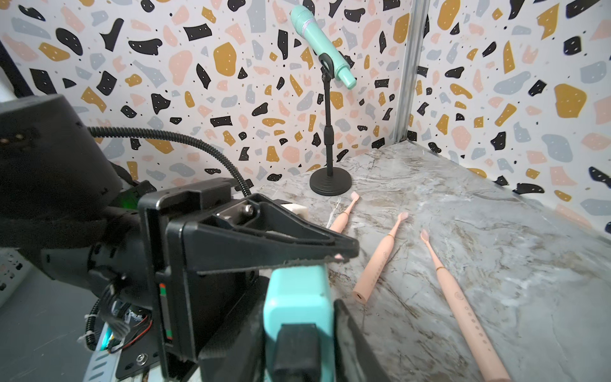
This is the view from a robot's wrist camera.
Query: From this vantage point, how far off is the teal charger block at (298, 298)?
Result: Approx. 0.077 m
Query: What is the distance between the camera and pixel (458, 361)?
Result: Approx. 0.264 m
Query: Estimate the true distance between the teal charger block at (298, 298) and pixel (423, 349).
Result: Approx. 0.300 m
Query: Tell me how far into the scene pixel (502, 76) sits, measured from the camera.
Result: Approx. 0.474 m
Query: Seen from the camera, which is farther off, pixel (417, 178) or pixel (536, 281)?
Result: Pixel (417, 178)
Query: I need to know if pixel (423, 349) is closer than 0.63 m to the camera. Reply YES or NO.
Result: YES
